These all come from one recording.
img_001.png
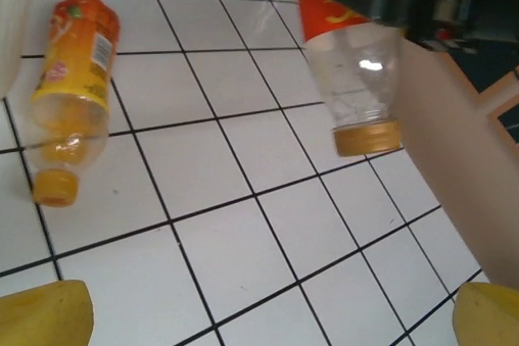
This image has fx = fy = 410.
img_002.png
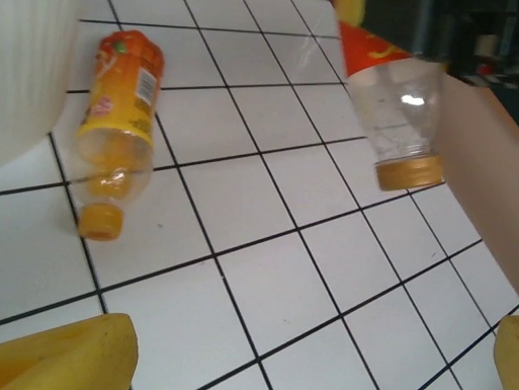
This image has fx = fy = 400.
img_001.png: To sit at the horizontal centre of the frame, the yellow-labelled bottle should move right.
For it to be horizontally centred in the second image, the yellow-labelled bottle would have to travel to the right.
